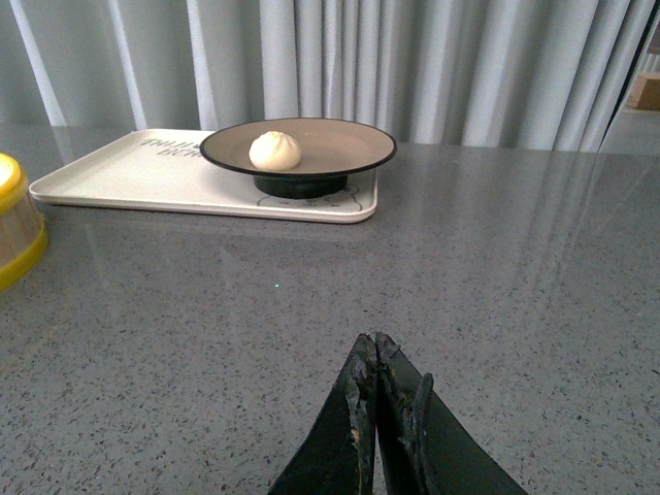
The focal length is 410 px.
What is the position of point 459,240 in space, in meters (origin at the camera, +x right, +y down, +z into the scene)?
(0.123, -0.011, 0.390)

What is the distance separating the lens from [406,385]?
7.8 cm

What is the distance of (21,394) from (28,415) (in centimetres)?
1.9

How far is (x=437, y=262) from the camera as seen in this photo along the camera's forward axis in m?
0.356

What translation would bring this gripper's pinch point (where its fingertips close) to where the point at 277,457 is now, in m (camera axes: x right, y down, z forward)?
(-0.033, 0.075, 0.095)

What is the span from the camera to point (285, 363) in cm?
24.9

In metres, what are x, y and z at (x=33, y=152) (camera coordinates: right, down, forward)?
(-0.451, -0.153, 0.617)

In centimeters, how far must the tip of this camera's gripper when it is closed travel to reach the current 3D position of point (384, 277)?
23.5

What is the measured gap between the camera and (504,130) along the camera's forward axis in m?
0.685

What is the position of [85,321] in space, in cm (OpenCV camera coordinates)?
(-16.9, 4.7, 28.0)

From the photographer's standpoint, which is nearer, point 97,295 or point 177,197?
point 97,295

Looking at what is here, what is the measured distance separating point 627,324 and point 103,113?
0.837 metres

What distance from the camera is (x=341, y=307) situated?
0.298 m

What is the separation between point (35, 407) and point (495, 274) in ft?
1.071

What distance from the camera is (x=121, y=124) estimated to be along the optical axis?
754 mm

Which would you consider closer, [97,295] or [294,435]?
[294,435]

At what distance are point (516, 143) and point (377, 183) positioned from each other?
33.1cm

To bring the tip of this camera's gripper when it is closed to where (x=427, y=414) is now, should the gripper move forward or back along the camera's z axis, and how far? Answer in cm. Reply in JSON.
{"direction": "back", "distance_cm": 3.0}

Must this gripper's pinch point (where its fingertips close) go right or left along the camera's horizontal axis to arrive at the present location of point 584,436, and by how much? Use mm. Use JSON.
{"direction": "right", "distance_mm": 122}

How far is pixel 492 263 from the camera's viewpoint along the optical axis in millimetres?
355

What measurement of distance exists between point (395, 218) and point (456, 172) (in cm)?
18.6

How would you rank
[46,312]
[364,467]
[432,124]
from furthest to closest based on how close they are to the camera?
[432,124]
[46,312]
[364,467]

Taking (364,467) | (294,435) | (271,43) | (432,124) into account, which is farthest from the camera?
(432,124)

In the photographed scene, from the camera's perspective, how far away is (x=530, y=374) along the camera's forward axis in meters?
0.244

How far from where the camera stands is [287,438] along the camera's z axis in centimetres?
20.4

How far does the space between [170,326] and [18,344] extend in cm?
9.3

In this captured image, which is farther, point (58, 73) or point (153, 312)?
point (58, 73)
